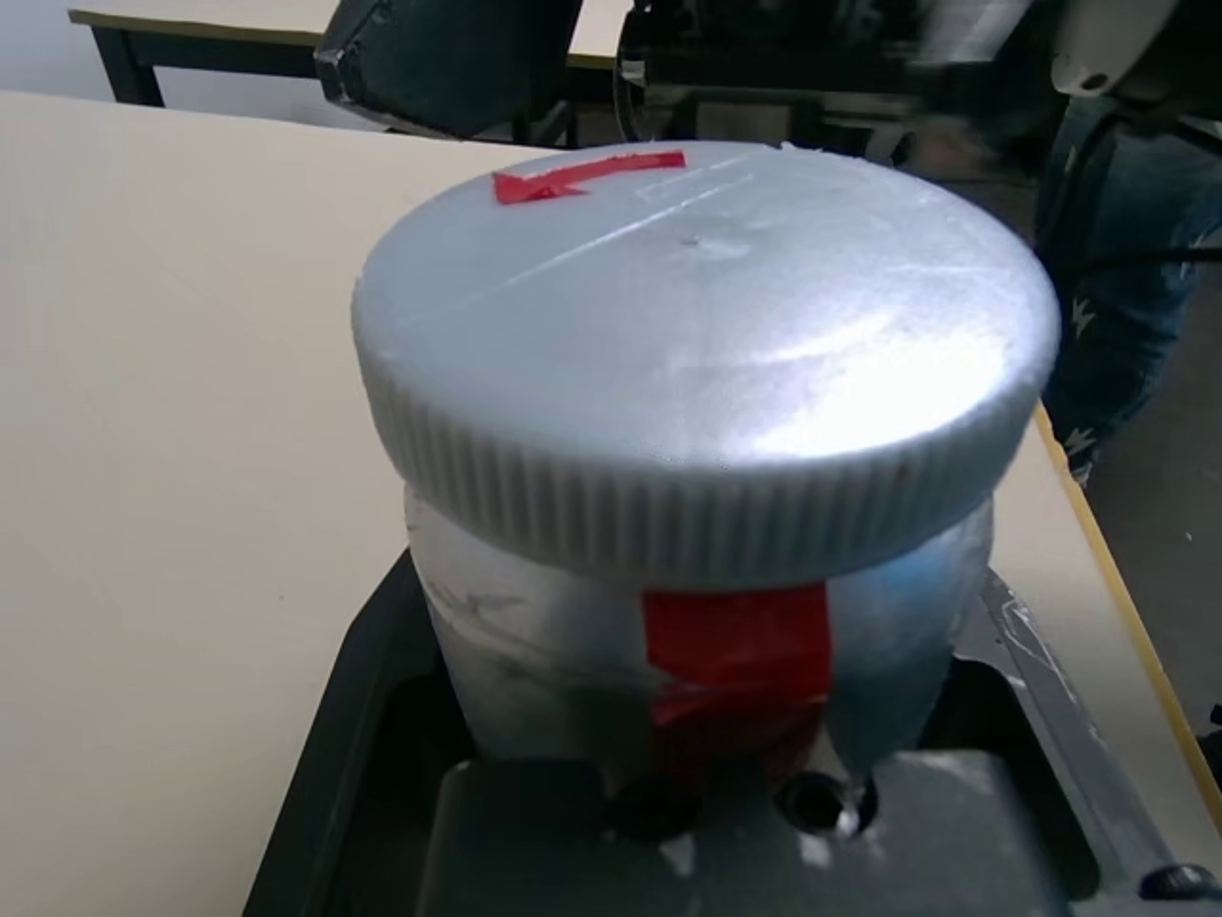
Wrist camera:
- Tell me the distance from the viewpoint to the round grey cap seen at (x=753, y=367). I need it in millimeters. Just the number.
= 57
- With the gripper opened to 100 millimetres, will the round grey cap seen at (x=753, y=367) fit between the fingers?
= Yes
